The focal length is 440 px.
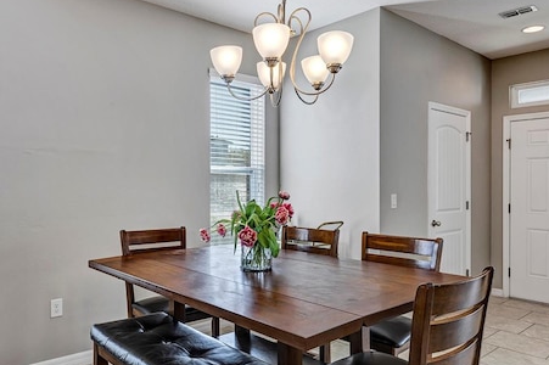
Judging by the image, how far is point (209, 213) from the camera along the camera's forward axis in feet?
12.4

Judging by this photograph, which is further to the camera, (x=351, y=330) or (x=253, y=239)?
(x=253, y=239)

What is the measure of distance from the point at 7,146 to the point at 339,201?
261 cm

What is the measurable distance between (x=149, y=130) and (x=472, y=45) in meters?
3.50

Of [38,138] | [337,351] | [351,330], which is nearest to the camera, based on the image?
[351,330]

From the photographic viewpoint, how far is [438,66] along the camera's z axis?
172 inches

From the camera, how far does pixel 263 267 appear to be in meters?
2.10

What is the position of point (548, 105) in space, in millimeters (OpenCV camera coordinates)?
(2877, -817, 4913)

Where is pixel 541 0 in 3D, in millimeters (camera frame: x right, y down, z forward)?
(2068, -1422, 3624)

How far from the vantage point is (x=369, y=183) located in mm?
3678

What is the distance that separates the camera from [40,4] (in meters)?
2.79

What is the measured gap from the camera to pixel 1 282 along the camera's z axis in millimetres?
2600

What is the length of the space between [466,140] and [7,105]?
4.30 meters

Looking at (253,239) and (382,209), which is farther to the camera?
(382,209)

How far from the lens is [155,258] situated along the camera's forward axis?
232cm

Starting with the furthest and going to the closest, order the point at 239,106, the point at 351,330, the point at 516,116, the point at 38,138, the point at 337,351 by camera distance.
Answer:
the point at 516,116
the point at 239,106
the point at 337,351
the point at 38,138
the point at 351,330

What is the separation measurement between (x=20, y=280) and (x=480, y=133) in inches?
187

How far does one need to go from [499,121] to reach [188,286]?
4.65 m

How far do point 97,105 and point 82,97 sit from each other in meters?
0.12

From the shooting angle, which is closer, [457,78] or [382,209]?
[382,209]

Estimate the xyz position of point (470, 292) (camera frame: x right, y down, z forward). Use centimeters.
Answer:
(62, 35, 146)

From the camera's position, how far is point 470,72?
4.91 meters

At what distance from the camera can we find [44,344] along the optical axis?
2788mm
